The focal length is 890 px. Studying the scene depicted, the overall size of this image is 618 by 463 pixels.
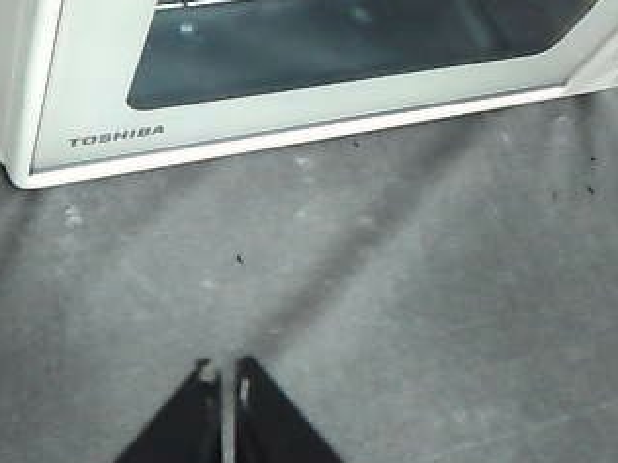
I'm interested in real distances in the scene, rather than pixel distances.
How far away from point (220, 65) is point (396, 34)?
0.354 ft

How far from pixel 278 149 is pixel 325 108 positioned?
5.1cm

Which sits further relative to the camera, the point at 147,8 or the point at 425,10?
the point at 425,10

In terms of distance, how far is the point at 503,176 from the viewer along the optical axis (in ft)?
1.617

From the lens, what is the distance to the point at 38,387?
0.350 metres

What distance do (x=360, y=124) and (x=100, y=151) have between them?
0.137 meters

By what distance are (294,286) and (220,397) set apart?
309 millimetres

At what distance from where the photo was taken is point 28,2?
27.1 cm

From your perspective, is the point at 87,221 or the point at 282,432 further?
the point at 87,221

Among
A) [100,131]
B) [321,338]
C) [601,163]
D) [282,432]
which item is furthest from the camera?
[601,163]

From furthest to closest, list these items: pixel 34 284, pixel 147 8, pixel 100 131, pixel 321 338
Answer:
pixel 321 338 → pixel 34 284 → pixel 100 131 → pixel 147 8

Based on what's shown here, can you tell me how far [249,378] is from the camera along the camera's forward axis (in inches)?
4.38

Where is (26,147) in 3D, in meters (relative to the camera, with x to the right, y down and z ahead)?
(-0.108, -0.032, 0.330)

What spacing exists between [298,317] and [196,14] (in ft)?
0.518

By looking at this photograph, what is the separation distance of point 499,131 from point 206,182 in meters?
0.180

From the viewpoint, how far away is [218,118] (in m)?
0.371

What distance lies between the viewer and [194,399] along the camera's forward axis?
0.106 m

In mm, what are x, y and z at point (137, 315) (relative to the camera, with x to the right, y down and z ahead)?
(-74, 36, 380)

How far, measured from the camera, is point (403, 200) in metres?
0.461

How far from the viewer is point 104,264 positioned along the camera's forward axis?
385mm

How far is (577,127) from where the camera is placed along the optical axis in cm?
53.2

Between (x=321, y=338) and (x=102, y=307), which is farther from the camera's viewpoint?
(x=321, y=338)

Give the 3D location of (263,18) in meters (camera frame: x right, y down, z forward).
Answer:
(-0.023, -0.109, 0.448)
